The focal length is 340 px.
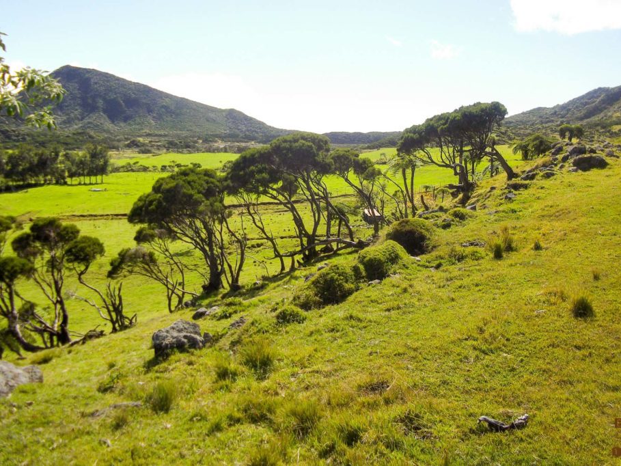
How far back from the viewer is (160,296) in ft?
110

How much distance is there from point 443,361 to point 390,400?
6.44 ft

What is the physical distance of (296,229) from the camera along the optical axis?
4764cm

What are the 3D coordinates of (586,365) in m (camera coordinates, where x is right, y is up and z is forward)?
(5.69, -2.72, 6.99)

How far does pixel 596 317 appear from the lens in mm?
8498

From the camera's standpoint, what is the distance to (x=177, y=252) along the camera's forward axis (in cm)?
4543

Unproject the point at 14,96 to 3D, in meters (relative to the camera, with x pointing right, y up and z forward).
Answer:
(-4.02, 1.85, 4.76)

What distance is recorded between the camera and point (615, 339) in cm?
759

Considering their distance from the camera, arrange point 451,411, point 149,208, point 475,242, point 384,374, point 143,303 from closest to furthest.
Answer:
point 451,411, point 384,374, point 475,242, point 149,208, point 143,303

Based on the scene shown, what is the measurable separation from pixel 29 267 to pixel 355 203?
45981 mm

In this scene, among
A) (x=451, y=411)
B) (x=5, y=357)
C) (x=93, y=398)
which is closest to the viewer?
(x=451, y=411)

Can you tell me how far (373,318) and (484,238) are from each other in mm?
9573

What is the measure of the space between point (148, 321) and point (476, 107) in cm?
3643

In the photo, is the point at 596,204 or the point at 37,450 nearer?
the point at 37,450

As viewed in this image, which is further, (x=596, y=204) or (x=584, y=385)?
(x=596, y=204)

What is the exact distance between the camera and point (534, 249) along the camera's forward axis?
14400 mm

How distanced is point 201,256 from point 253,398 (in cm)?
3879

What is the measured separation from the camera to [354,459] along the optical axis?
213 inches

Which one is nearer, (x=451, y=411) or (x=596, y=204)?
(x=451, y=411)

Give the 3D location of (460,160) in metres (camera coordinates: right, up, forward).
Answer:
(17.74, 8.51, 40.33)

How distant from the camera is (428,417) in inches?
245

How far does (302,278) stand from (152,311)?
1521 cm

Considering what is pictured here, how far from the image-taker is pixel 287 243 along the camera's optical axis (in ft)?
145
